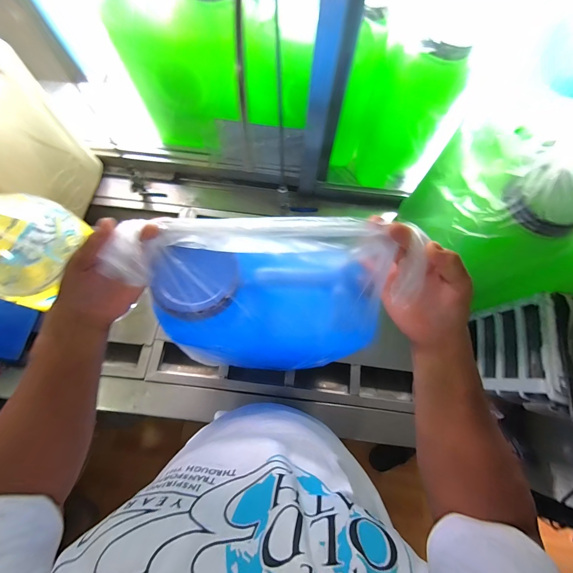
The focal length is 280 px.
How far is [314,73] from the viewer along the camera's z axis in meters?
0.538

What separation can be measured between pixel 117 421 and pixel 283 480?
1.321m

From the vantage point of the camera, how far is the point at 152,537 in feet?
0.676

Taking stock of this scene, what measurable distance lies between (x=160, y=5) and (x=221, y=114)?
0.231 m

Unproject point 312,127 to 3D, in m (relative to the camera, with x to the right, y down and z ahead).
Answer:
(0.062, -0.374, 0.660)

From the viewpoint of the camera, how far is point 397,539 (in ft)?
0.731

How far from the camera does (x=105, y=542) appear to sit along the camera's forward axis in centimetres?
20.4

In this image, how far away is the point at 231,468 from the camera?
0.941 feet

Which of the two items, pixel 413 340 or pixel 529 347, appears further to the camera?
pixel 529 347

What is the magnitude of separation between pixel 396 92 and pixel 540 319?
0.564 m

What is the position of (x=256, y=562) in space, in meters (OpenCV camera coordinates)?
(-0.022, 0.200, 0.203)

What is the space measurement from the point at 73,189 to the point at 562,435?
4.464 feet

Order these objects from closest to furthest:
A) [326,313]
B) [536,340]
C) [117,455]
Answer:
[326,313], [536,340], [117,455]

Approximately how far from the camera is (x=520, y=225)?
42.2cm

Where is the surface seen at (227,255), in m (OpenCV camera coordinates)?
(-0.072, -0.038, 0.344)

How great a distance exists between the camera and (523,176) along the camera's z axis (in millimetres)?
410

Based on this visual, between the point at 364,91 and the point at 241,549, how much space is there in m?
0.835

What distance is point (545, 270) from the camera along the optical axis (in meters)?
0.521

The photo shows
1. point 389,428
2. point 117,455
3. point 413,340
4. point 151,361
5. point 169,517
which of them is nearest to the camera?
point 169,517

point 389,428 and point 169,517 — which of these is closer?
point 169,517

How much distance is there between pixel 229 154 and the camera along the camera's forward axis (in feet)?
2.763

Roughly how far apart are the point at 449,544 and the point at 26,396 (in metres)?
0.448

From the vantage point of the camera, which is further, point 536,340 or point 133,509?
point 536,340
